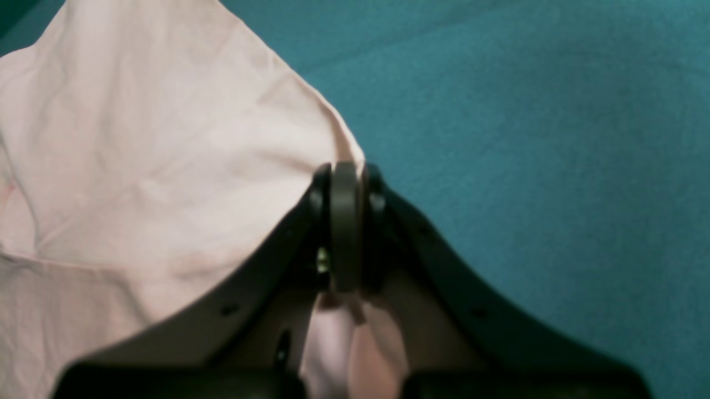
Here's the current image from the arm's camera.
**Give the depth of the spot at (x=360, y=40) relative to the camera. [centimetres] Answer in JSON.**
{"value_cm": 15.2}

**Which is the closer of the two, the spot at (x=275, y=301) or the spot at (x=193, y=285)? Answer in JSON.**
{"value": "spot at (x=275, y=301)"}

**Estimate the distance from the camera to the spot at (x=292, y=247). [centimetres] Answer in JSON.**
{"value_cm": 7.9}

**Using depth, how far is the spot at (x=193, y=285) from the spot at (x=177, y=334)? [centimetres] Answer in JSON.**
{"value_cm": 10.9}

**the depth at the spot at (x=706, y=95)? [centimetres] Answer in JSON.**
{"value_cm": 10.4}

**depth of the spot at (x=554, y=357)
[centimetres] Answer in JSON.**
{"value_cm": 4.7}

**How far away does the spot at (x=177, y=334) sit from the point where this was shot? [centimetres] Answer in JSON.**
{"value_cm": 5.1}

